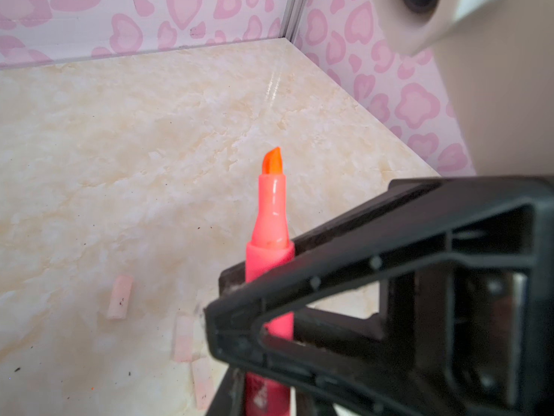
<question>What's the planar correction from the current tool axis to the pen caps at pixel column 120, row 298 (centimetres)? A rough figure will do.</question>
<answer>To line the gripper up with the pen caps at pixel column 120, row 298 in its own frame, it should move 14 cm to the left and 8 cm down.</answer>
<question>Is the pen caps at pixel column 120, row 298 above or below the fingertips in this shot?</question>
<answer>In the shot, the pen caps at pixel column 120, row 298 is above the fingertips.</answer>
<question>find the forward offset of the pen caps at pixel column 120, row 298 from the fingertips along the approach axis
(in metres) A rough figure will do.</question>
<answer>The forward distance from the fingertips along the approach axis to the pen caps at pixel column 120, row 298 is 0.13 m.</answer>
